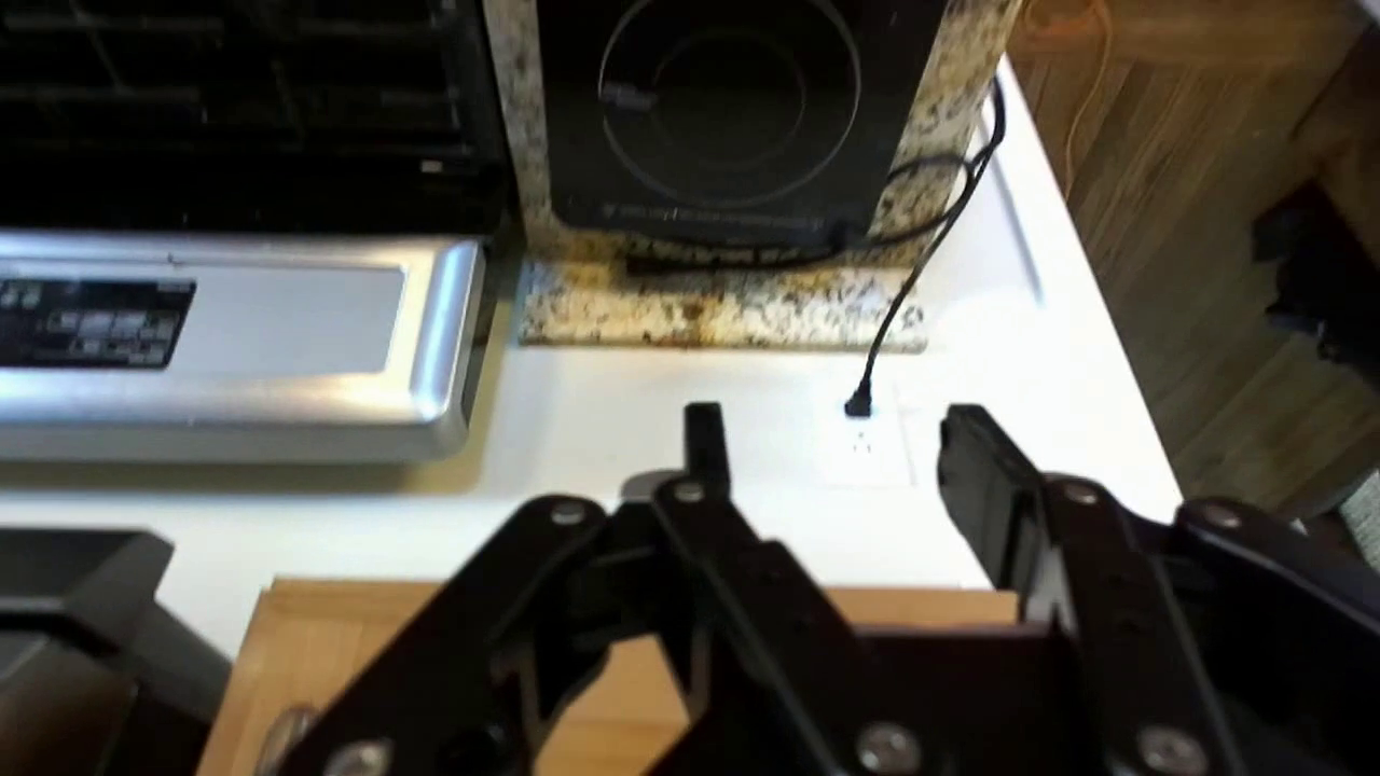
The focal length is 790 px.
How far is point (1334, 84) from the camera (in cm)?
173.6
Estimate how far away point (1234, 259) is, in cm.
218.4
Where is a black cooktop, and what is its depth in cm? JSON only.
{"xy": [730, 100], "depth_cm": 62.6}
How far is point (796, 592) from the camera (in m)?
0.09
